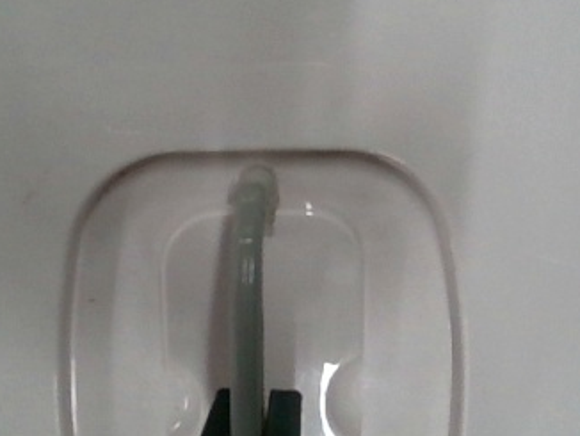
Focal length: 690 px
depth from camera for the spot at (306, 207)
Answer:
I'd estimate 163 millimeters.
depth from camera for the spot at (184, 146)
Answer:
I'd estimate 159 millimeters.
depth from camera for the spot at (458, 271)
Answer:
I'd estimate 164 millimeters.
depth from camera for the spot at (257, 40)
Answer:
I'd estimate 154 millimeters.
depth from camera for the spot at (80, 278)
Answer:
I'd estimate 167 millimeters.
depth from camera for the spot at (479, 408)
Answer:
I'd estimate 169 millimeters.
